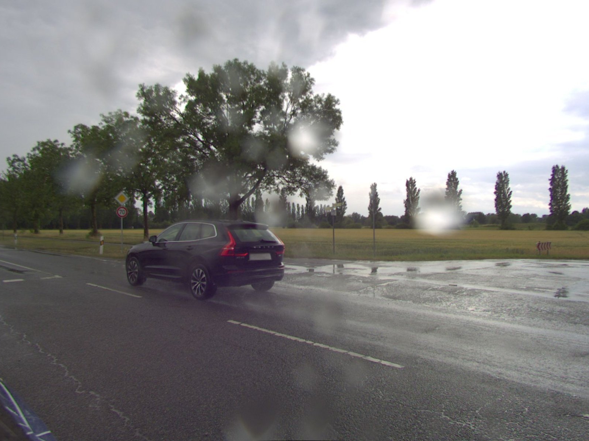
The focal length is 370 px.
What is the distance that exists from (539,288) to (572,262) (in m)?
17.2

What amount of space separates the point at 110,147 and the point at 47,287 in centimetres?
2655

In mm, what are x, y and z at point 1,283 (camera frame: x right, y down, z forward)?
(-7788, 1633, 9988)

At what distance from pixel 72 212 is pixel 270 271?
2366 inches

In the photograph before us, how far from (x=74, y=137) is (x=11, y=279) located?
124 feet

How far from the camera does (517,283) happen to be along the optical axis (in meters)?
10.5

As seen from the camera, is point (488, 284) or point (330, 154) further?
point (330, 154)

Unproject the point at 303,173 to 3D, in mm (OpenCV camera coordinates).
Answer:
(584, -3067, 24467)

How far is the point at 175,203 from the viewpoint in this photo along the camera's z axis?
30.5 meters

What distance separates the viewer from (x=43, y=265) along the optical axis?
50.1 feet

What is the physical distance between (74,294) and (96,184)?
28.5 m

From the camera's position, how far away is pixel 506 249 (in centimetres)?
2534

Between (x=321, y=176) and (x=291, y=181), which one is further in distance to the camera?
(x=291, y=181)

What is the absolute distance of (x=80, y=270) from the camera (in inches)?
521

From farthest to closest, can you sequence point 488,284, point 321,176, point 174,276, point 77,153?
point 77,153
point 321,176
point 488,284
point 174,276

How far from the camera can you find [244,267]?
6.65 m

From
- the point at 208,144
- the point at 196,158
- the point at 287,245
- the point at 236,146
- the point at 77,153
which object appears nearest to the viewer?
the point at 287,245

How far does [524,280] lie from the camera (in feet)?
37.1

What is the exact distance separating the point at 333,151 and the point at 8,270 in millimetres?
20014

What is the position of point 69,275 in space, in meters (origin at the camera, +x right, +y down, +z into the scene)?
(-6.91, 1.65, 11.52)

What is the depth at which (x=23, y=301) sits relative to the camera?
736 cm

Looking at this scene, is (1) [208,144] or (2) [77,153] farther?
(2) [77,153]

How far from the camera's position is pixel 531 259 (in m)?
21.7
